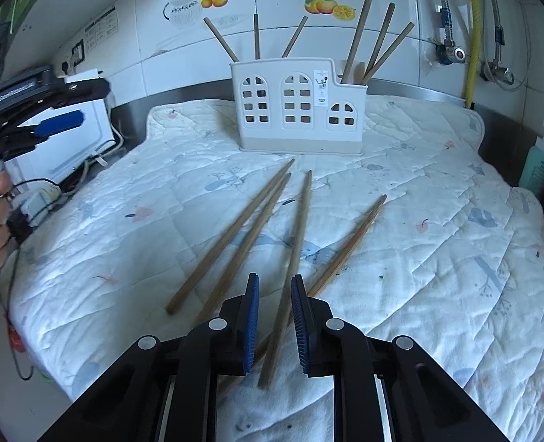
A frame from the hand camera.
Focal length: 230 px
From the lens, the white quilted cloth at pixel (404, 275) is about 5.7 in away.
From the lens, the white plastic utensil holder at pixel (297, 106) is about 11.4 in away.
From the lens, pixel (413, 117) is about 14.0 in away.
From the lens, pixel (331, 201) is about 8.9 in away.
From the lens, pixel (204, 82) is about 17.8 in away.
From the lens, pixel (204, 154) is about 13.9 in away.
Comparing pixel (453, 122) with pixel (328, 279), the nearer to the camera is pixel (328, 279).
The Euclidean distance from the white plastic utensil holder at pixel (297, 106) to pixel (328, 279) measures 9.6 in.
